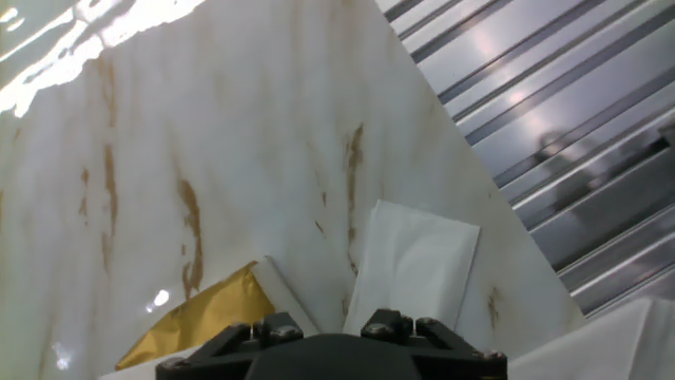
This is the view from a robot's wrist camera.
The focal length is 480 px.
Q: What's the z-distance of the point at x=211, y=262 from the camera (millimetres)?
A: 393 mm
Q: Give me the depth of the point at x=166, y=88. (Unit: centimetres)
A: 40 cm
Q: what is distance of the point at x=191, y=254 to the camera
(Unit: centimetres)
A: 40 cm
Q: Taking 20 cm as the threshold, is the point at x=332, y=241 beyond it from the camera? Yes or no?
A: yes
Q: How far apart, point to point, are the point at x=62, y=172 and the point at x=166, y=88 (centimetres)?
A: 12 cm
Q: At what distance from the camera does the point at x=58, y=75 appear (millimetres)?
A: 411 mm
